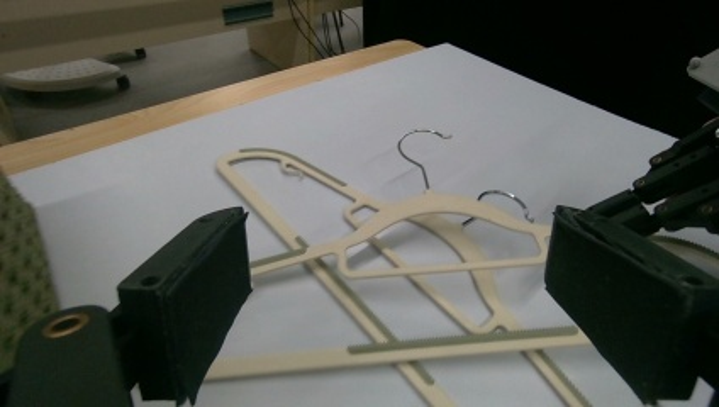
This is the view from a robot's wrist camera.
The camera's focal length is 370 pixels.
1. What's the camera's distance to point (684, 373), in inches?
About 2.5 inches.
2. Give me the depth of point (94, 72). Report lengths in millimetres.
Somewhere near 1523 millimetres.
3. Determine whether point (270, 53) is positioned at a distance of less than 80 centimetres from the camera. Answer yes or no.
No
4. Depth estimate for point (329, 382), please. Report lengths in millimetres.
Its depth is about 223 millimetres.
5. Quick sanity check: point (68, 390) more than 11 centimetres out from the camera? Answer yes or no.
No
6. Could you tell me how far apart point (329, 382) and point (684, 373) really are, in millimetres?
Estimated: 193 millimetres.
